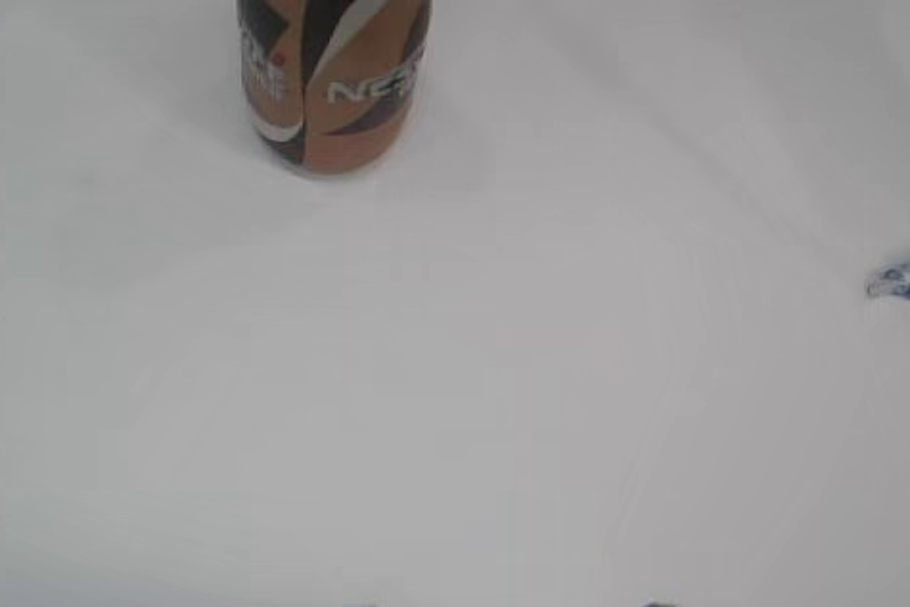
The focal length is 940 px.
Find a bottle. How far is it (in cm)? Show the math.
Position in the image: (328, 66)
Edge pixels: (244, 86), (414, 86)
Size in pixels = 414 − 244 = 170 px
Real size ≈ 5.4 cm
Depth = focal length × real size / size in pixels = 940 × 5.4 / 170 = 29.9 cm
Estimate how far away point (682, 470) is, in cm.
35.5
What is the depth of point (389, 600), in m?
0.322
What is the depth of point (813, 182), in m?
0.390
